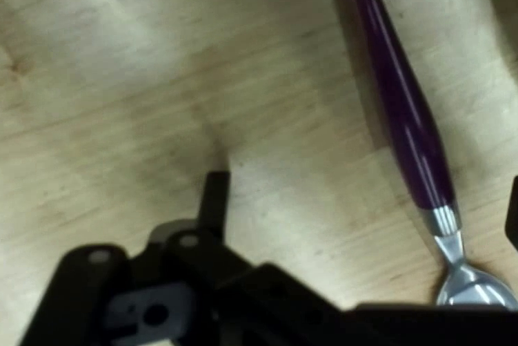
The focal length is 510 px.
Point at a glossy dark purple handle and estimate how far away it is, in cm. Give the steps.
Pixel: (419, 149)
Edges: (381, 97), (419, 87)
Size in the image = √((419 − 381)² + (97 − 87)²) = 39 px
Actual size ≈ 1.1 cm
Distance from the camera = focal length × actual size / size in the image = 510 × 1.1 / 39 = 14.4 cm
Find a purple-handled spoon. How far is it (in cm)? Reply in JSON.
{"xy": [474, 287], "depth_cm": 17.7}
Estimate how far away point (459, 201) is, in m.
0.174
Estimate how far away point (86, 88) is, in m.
0.147
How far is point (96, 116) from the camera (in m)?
0.150
